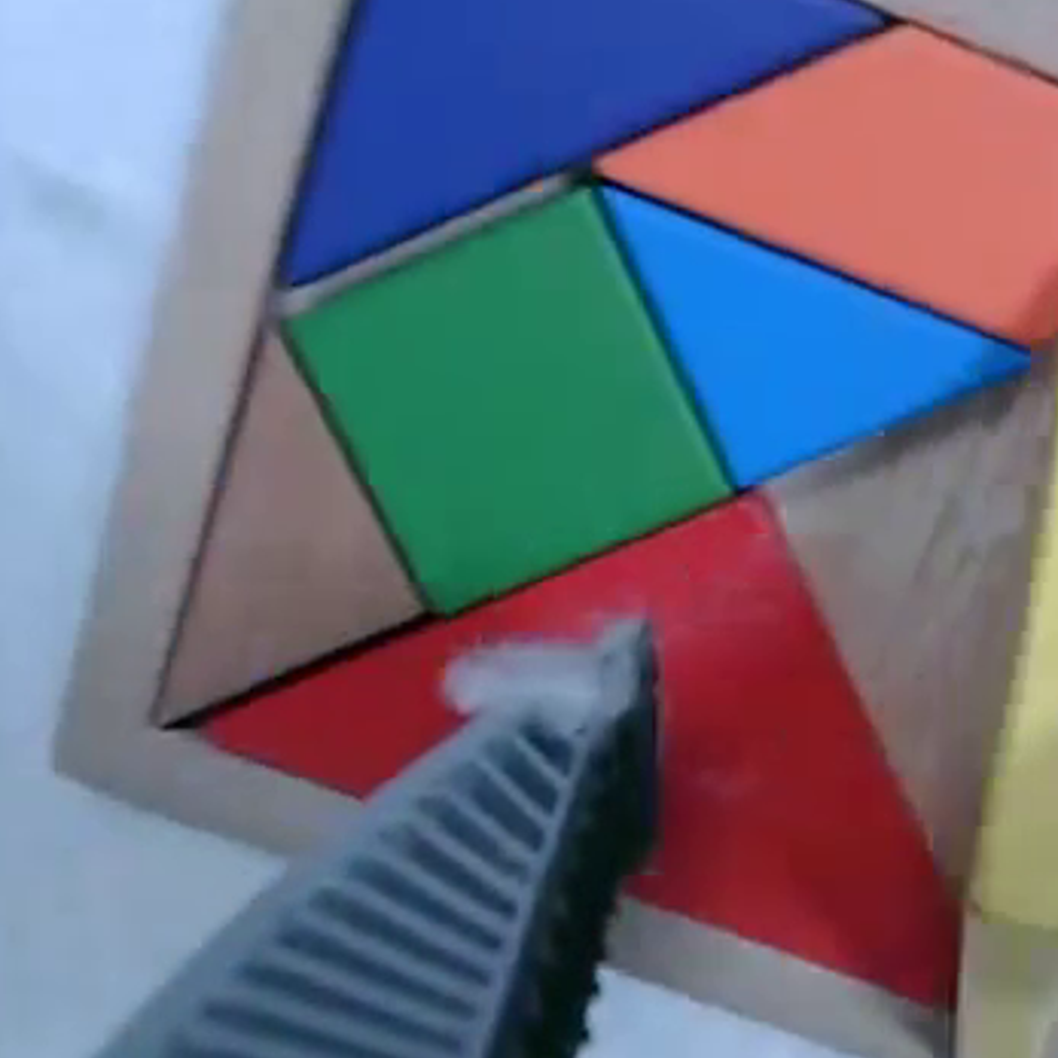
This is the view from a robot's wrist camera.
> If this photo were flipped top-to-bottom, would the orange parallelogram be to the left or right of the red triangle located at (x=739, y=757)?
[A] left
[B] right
B
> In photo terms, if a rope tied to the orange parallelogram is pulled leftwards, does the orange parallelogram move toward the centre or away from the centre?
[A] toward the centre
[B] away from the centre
A
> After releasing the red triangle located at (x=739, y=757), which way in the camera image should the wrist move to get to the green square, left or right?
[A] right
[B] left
B
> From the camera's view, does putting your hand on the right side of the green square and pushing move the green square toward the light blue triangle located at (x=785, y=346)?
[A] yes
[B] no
B
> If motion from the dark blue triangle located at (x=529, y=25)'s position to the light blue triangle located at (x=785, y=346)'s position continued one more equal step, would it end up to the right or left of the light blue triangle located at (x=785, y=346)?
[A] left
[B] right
B
